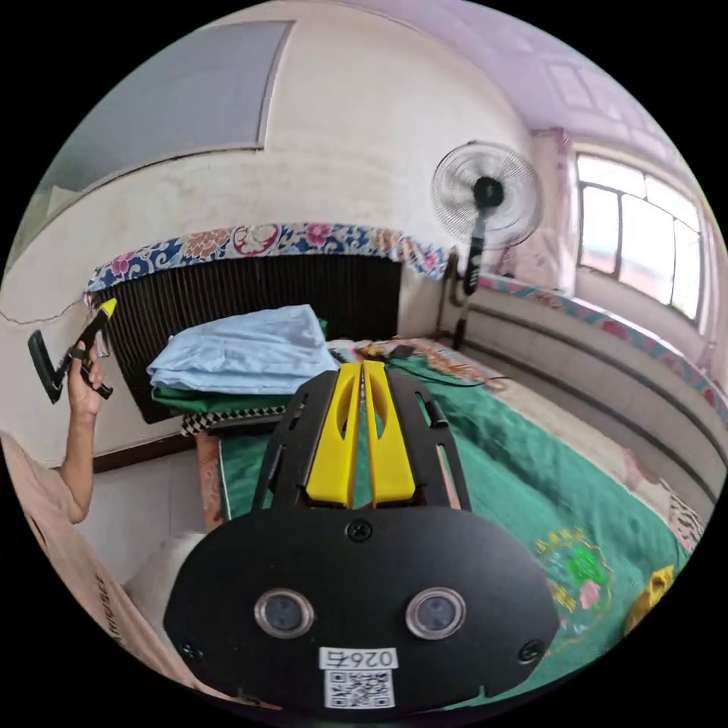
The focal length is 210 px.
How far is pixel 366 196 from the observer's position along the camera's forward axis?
999 mm

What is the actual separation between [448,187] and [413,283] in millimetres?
706

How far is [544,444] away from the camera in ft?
1.85

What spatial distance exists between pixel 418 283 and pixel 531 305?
2.622 ft

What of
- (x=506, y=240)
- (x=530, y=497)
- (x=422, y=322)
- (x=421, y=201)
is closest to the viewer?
(x=530, y=497)

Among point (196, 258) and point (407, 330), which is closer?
point (196, 258)

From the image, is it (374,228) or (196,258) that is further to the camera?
(374,228)

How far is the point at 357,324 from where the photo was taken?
46.97 inches

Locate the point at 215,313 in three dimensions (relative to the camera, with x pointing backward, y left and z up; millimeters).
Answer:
(-773, 654, 248)

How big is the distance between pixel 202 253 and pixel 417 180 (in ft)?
4.49

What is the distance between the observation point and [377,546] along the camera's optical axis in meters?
0.04

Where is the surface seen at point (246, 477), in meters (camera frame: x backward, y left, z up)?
(-0.472, 0.319, -0.278)

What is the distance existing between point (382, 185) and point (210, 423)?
1.46 metres

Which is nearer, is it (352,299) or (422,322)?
(352,299)

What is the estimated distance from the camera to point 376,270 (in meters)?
1.10

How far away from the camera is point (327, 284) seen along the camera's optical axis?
3.285 feet

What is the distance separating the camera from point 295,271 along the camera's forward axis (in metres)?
0.89

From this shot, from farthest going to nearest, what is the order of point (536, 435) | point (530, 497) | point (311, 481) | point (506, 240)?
point (506, 240), point (536, 435), point (530, 497), point (311, 481)

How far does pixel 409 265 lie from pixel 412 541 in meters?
1.40

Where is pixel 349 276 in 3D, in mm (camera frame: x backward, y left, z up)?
(-1042, 91, 487)

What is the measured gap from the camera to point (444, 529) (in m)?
0.04

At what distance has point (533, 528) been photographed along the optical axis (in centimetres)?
35.2

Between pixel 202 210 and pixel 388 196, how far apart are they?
103.4cm
